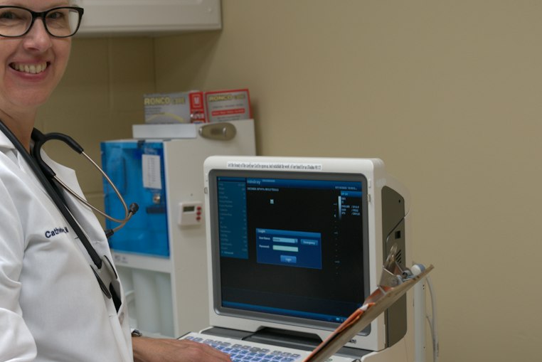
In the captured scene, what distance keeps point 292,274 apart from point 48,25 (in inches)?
24.2

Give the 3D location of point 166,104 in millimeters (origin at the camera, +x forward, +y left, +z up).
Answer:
(2552, 270, 198)

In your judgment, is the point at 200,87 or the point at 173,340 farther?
the point at 200,87

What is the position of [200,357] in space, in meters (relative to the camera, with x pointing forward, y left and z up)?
(1.52, 0.11, -0.27)

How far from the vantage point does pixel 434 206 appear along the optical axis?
2.15 meters

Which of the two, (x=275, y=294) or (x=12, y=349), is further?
(x=275, y=294)

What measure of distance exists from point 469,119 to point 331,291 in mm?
614

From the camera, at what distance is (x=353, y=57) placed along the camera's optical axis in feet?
7.61

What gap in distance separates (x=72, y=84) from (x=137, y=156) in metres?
0.39

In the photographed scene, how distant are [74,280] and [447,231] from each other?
41.9 inches

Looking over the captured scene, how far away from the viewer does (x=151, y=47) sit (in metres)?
2.93

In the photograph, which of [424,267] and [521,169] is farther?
[521,169]

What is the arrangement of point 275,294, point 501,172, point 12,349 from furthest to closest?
point 501,172 → point 275,294 → point 12,349

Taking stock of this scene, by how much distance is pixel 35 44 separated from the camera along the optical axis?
1290 millimetres

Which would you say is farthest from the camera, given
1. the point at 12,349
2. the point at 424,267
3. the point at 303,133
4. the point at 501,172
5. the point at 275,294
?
the point at 303,133

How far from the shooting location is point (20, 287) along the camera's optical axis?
1.20 m

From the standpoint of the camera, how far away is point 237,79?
266cm

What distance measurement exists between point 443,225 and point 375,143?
0.26 metres

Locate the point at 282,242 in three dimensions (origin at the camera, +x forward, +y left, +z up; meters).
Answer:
(1.68, -0.02, -0.10)

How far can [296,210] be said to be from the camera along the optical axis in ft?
5.44

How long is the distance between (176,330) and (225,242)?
77 centimetres

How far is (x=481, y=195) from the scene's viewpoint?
2055mm

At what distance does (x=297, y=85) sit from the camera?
8.11 ft
